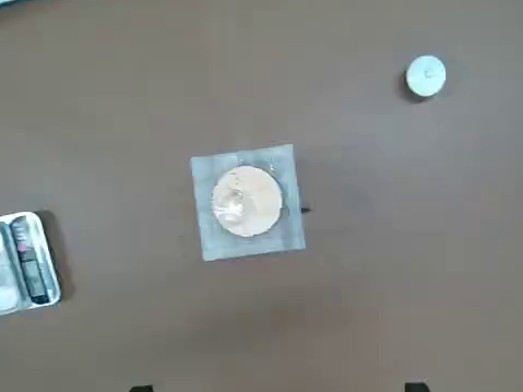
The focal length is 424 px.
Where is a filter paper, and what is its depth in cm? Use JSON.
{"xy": [248, 202], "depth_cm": 49.8}
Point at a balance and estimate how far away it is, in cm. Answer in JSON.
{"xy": [5, 271], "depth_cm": 63.8}
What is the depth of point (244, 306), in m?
0.650
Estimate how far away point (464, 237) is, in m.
0.609
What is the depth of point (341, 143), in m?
0.607
